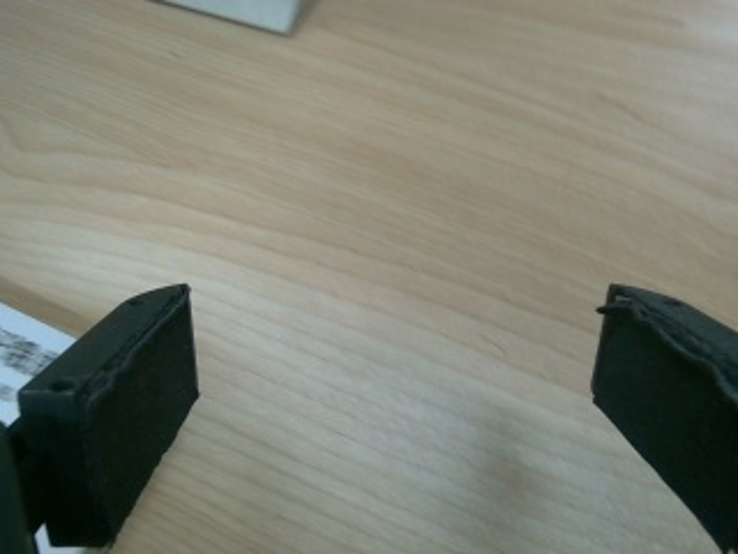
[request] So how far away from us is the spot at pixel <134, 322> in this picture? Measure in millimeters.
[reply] The spot at pixel <134, 322> has a depth from the camera of 80 millimeters.
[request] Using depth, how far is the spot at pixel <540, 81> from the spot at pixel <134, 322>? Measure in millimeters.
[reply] The spot at pixel <134, 322> lies at a distance from the spot at pixel <540, 81> of about 175 millimeters.
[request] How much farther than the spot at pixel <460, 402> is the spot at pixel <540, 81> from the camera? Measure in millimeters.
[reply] From the viewpoint, the spot at pixel <540, 81> is farther than the spot at pixel <460, 402> by approximately 59 millimeters.
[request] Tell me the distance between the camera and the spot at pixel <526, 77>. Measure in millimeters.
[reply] The z-distance from the camera to the spot at pixel <526, 77> is 195 millimeters.
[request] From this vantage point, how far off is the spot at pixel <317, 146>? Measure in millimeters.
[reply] The spot at pixel <317, 146> has a depth from the camera of 178 millimeters.
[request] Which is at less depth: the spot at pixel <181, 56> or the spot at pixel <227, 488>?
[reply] Of the spot at pixel <181, 56> and the spot at pixel <227, 488>, the camera is closer to the spot at pixel <227, 488>.
